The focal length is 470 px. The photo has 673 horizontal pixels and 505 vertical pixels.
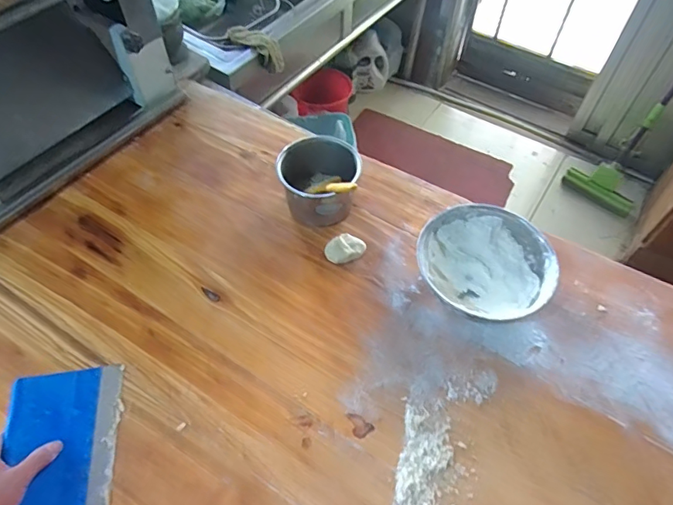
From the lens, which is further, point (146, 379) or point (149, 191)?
point (149, 191)

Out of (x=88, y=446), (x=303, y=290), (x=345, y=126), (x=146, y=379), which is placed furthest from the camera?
(x=345, y=126)

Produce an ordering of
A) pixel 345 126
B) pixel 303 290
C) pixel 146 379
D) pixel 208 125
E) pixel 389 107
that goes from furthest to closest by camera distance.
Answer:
pixel 389 107
pixel 345 126
pixel 208 125
pixel 303 290
pixel 146 379

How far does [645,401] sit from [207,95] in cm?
97.4

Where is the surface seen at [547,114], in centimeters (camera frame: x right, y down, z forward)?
(107.2, -70.1, 237.9)

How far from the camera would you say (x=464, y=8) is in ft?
7.160

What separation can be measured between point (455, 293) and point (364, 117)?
5.425ft

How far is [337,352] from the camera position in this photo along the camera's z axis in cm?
68.3

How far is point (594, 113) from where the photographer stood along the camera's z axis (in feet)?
6.786

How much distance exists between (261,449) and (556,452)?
0.381m

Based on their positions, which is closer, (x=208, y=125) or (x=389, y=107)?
(x=208, y=125)

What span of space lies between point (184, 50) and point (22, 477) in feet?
3.034

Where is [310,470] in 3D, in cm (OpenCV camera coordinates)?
(-3.3, 27.6, 59.2)

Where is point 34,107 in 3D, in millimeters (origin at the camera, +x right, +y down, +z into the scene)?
(-536, -258, 831)

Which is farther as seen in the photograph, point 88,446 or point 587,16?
point 587,16

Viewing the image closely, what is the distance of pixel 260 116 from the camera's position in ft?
3.259

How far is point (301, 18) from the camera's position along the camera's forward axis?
134.1 cm

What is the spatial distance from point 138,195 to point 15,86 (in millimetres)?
262

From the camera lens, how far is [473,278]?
2.463 feet

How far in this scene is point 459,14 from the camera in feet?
7.088

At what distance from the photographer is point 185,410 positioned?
636 mm

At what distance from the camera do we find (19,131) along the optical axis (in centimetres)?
82.6

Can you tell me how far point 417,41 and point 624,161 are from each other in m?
1.060
